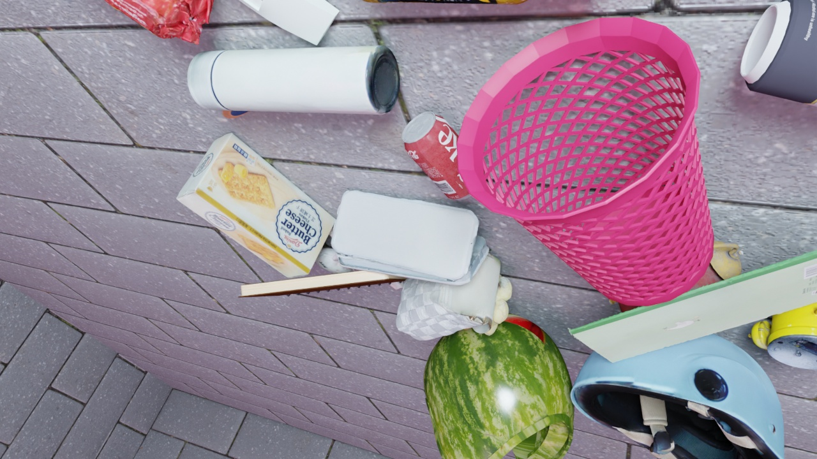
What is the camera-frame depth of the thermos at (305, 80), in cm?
61.0
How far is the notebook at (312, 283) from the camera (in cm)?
90.3
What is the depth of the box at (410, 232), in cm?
77.4
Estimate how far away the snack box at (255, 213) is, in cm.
84.0
